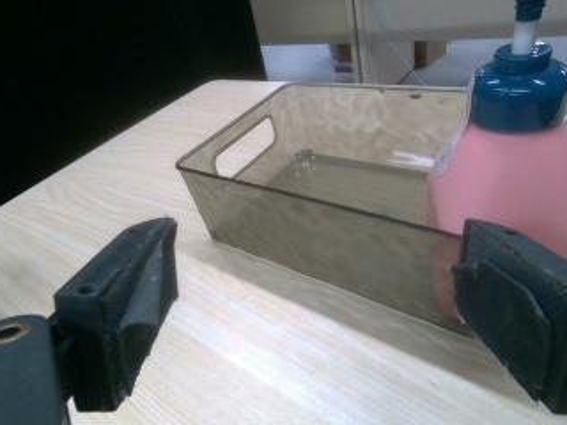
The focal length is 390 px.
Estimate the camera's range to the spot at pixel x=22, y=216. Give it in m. 0.449 meters
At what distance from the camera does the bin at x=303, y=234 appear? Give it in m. 0.243 meters
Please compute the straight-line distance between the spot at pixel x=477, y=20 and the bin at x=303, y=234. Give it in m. 1.474 meters
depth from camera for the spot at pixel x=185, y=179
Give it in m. 0.290 meters
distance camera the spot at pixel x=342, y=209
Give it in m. 0.205 meters
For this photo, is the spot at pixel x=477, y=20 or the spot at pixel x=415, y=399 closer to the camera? the spot at pixel x=415, y=399
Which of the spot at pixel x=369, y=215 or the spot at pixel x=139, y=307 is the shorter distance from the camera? the spot at pixel x=139, y=307
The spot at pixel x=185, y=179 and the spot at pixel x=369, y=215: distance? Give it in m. 0.152 meters
